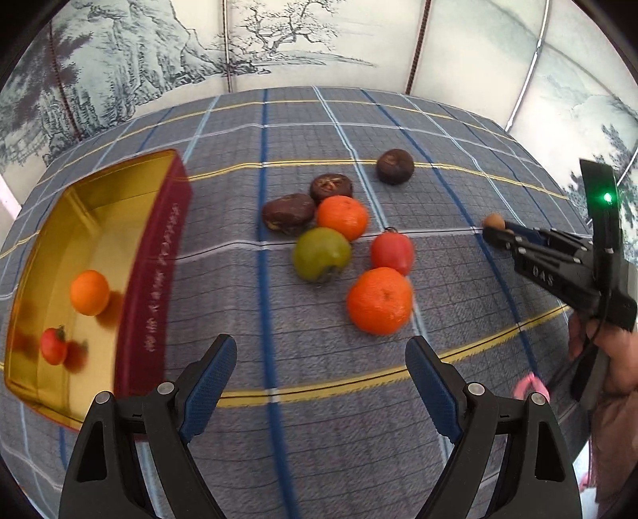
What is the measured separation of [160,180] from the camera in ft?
0.665

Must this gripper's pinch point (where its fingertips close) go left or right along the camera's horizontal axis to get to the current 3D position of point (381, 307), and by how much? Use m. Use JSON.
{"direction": "right", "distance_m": 0.034}

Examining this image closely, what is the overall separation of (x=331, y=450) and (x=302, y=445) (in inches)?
0.66

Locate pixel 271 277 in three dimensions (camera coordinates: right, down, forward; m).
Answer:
(-0.034, 0.005, 0.170)

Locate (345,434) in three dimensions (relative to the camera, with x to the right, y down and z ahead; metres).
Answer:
(0.015, 0.096, 0.119)

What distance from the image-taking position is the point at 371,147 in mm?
279

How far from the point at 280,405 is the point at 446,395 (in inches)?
3.77

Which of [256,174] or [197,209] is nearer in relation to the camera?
[197,209]

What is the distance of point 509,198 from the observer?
261 millimetres

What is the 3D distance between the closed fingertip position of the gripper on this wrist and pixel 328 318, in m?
0.028

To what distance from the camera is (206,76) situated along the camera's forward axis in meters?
0.423

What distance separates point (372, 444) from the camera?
116mm

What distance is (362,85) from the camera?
0.518 metres

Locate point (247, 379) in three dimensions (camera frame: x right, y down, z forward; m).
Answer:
(-0.043, 0.065, 0.131)

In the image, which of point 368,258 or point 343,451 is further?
point 368,258

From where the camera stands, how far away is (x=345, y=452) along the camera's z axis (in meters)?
0.113

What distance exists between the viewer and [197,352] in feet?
0.446

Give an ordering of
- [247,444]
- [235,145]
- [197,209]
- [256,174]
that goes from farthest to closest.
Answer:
[235,145], [256,174], [197,209], [247,444]

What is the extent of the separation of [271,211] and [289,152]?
0.421ft

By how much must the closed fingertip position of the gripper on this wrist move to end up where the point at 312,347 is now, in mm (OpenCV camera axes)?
(-4, 13, 16)

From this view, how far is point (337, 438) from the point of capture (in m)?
0.117

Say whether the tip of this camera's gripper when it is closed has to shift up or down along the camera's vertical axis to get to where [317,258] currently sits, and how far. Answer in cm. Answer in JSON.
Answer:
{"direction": "up", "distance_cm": 4.2}

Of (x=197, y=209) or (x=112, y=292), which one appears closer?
(x=112, y=292)

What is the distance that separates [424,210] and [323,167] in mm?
114

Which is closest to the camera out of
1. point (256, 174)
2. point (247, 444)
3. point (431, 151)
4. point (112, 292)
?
point (247, 444)

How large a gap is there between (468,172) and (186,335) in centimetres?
37.3

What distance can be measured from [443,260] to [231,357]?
0.178 m
